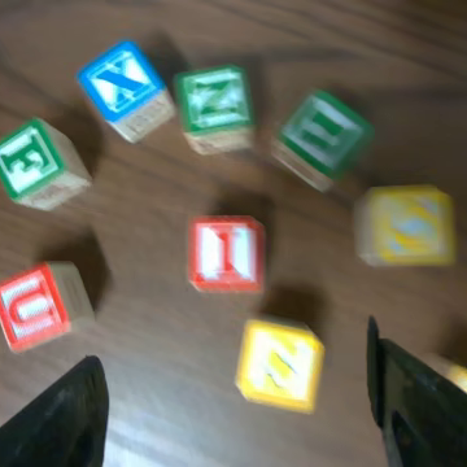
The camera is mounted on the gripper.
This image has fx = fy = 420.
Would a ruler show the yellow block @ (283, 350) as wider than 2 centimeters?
Yes.
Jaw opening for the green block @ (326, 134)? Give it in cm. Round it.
~3 centimeters.
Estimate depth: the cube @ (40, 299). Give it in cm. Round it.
~19 centimeters.
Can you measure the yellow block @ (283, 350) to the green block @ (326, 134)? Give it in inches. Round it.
~4 inches.
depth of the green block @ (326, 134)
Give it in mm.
~187 millimeters.
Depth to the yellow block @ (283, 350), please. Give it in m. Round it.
~0.18 meters.
